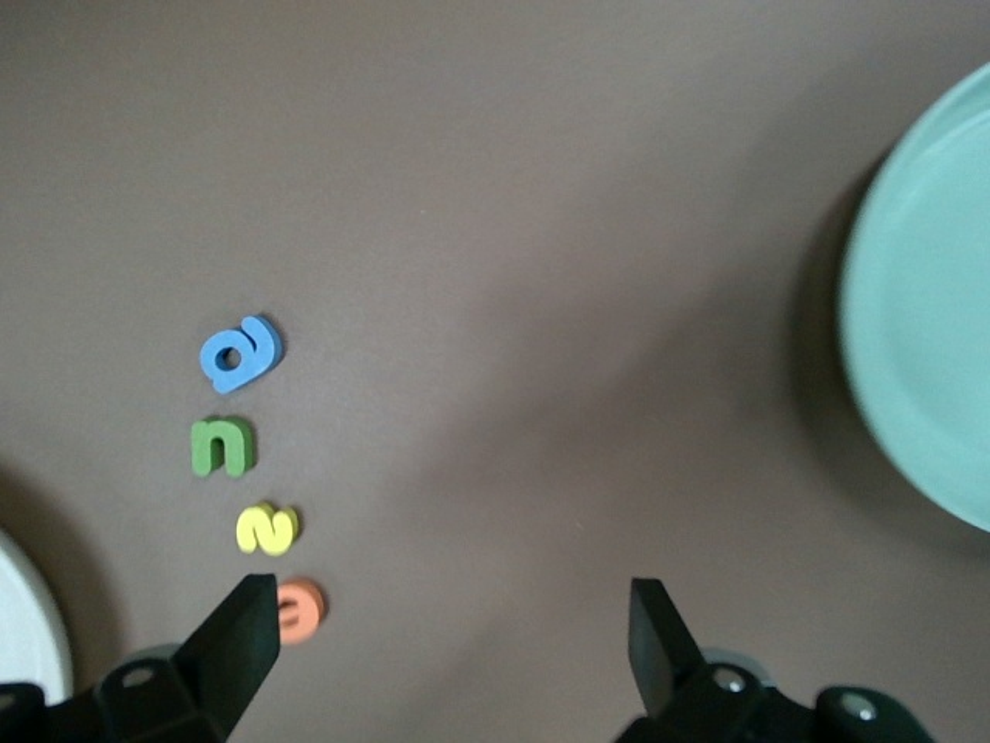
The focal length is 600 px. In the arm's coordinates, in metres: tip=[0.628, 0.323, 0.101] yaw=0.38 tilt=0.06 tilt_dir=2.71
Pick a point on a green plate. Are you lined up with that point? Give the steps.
Green plate: at (928, 333)
Going straight down, the gripper lands at: (481, 491)
Error right in the picture: about 0.187 m
Error up in the picture: about 0.067 m
Picture right, in the arm's axes = (cos(yaw), sin(yaw)) = (cos(0.38), sin(0.38)) = (0.929, 0.371)
Picture up, in the arm's axes = (-sin(yaw), cos(yaw)) = (-0.371, 0.929)
Move = error right * picture right + error up * picture up = 0.187 * (0.929, 0.371) + 0.067 * (-0.371, 0.929) = (0.149, 0.132) m
Target = tip + move = (0.628, 0.323) + (0.149, 0.132) = (0.777, 0.455) m
Length of the move = sqrt(0.149^2 + 0.132^2) = 0.199 m
Lined up (within 0.02 m)? 0.199 >= 0.02, so no
